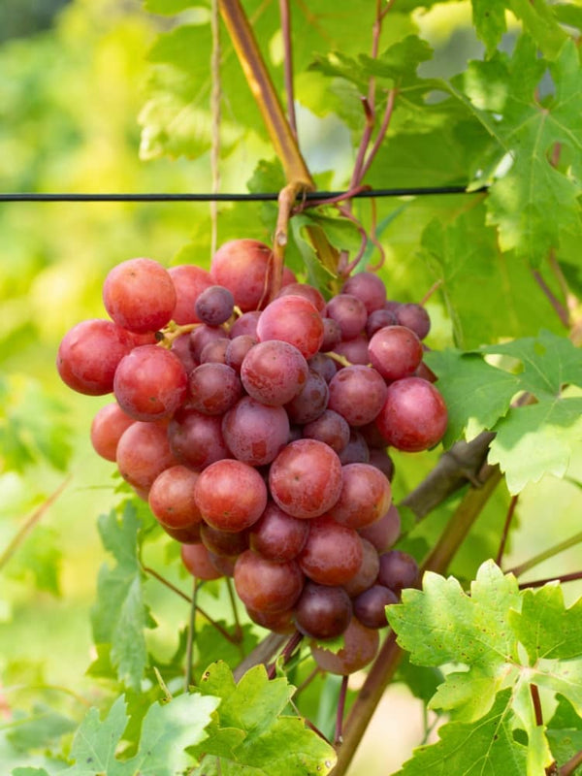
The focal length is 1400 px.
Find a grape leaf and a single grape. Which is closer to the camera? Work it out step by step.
Grape leaf: pixel (122, 597), depth ≈ 52.0 cm
Single grape: pixel (306, 478), depth ≈ 41.0 cm
Compare the depths: 41.0 < 52.0
Closer to the camera: single grape
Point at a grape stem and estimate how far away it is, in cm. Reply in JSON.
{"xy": [191, 636], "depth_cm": 49.8}
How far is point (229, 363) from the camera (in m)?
0.426
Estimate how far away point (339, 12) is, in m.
0.603
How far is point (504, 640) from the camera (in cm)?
40.1
